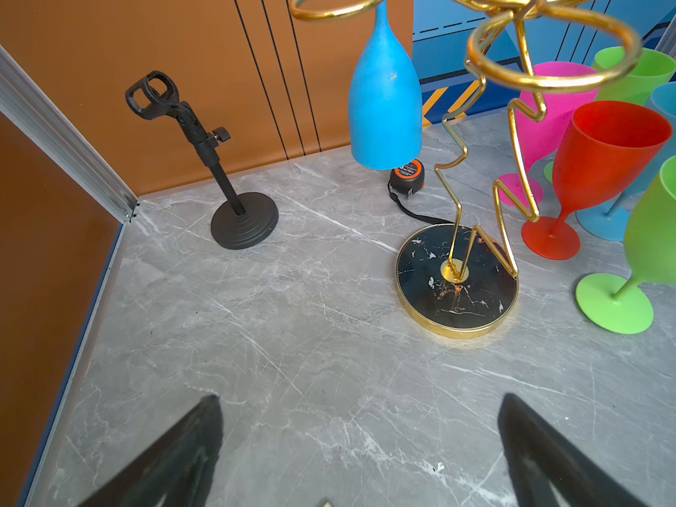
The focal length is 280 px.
Operator: From fingertips to the tape measure seen at (x=406, y=180), what's the distance? Reply in plain English.
Robot: 15.9 in from the fingertips.
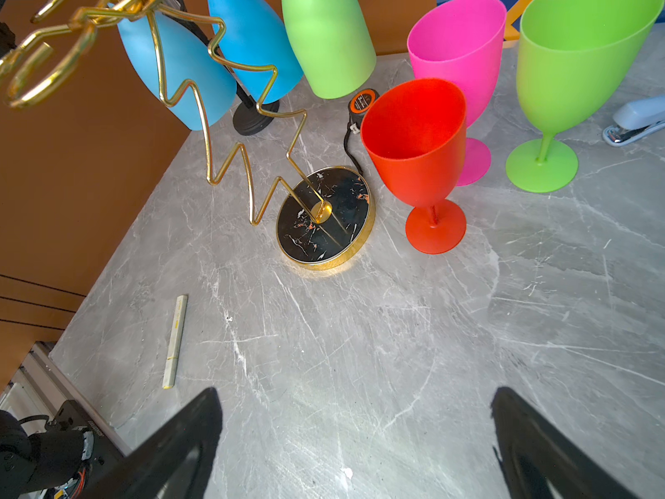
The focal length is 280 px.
Operator: From fingertips to the stapler seen at (x=641, y=117), what's the distance? Reply in plain English.
Robot: 15.3 in from the fingertips.
